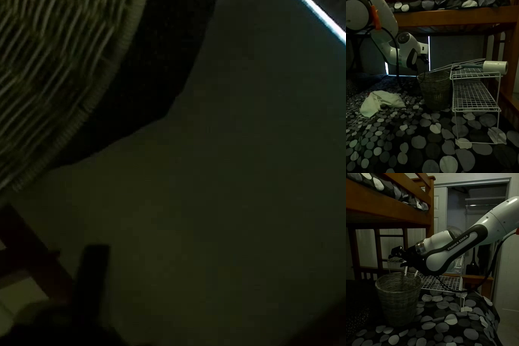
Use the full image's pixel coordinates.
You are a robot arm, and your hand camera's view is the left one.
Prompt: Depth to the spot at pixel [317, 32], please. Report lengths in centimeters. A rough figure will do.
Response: The distance from the camera to the spot at pixel [317, 32] is 112 centimeters.

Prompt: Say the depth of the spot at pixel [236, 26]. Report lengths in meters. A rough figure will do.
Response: The spot at pixel [236, 26] lies at roughly 1.17 meters from the camera.

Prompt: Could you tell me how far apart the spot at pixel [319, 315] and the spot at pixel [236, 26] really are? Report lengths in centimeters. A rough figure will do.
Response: The distance separating the spot at pixel [319, 315] and the spot at pixel [236, 26] is roughly 61 centimeters.

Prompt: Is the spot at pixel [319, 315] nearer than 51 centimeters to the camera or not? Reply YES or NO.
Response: NO

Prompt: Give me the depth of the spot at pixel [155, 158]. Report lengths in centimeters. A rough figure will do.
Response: The spot at pixel [155, 158] sits 121 centimeters from the camera.

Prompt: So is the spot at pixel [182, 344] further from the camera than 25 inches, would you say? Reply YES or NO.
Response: YES

